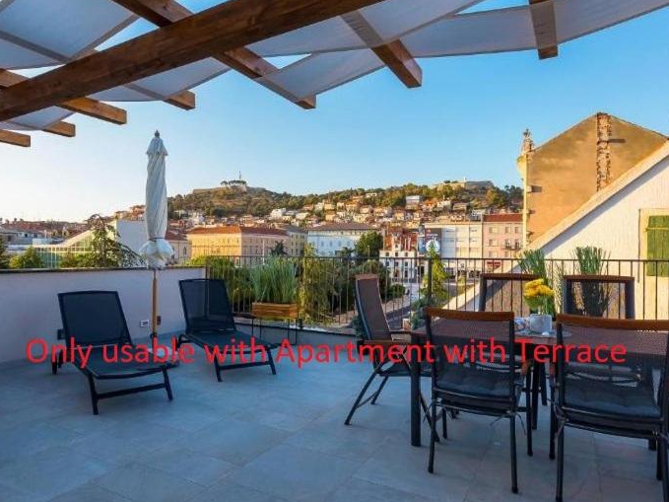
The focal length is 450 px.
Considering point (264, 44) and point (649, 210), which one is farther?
point (649, 210)

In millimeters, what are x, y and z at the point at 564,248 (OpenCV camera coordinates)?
(5223, -61, 10168)

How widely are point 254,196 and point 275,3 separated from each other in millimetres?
38362

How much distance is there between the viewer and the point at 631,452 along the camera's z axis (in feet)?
9.42

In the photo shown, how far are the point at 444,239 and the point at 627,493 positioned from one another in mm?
23453

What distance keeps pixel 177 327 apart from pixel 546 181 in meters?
11.1

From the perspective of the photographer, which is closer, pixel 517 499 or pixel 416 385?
pixel 517 499

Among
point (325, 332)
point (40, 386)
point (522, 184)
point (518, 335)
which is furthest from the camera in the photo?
point (522, 184)

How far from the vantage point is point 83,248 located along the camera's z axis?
10827 mm

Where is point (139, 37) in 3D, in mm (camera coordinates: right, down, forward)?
(-1249, -1363, 2951)

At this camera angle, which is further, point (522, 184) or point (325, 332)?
point (522, 184)

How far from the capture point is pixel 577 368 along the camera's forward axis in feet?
7.60

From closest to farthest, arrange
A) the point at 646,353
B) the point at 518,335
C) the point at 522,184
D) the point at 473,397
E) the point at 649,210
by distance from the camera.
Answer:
the point at 646,353 → the point at 473,397 → the point at 518,335 → the point at 649,210 → the point at 522,184

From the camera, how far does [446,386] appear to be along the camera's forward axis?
2.65 metres

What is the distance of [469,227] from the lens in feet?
83.4

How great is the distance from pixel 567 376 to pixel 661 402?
426 millimetres

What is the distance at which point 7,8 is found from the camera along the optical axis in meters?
2.78

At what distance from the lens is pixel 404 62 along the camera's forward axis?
3.27m

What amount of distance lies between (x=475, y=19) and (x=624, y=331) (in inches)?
81.4

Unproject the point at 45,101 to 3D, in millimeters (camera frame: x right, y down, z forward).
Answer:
(-2197, -1138, 3512)

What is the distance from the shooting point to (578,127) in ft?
41.4

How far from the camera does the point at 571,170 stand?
1274cm

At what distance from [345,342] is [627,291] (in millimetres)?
3394
